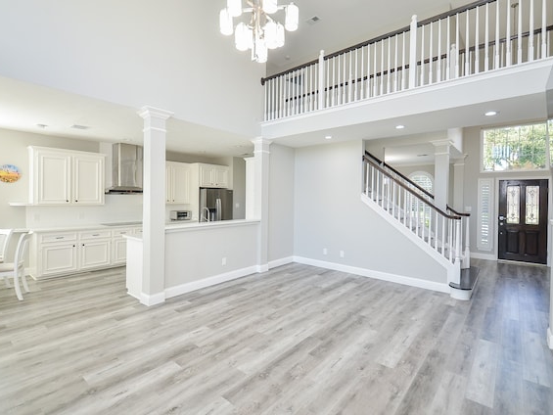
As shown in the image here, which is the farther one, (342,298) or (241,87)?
(241,87)

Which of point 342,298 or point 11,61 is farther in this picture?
point 342,298

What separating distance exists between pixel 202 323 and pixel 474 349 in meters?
2.88

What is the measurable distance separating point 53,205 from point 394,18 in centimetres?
750

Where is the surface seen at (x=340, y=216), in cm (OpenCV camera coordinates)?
(130, 19, 561)

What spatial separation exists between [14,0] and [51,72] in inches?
25.8

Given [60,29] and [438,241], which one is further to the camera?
[438,241]

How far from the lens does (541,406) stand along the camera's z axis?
1.94m

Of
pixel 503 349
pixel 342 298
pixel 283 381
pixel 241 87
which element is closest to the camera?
pixel 283 381

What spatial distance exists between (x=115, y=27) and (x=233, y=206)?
16.9ft

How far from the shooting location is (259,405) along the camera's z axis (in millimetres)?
1974

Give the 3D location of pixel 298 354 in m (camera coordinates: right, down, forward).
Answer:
(0.21, 1.39, 2.63)

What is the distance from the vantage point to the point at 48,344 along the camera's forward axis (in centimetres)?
282

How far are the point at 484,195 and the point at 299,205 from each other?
4915 millimetres

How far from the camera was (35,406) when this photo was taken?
1974 millimetres

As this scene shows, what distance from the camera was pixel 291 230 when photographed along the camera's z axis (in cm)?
627

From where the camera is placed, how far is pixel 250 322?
329cm

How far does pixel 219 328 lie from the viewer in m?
3.14

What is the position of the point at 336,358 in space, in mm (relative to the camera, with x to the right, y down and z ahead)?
(556, 1402, 2565)

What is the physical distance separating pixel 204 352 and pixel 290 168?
14.1 ft

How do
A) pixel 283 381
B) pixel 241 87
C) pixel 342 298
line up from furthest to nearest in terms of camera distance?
pixel 241 87, pixel 342 298, pixel 283 381

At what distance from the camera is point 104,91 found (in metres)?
3.38

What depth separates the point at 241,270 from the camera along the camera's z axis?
519 cm
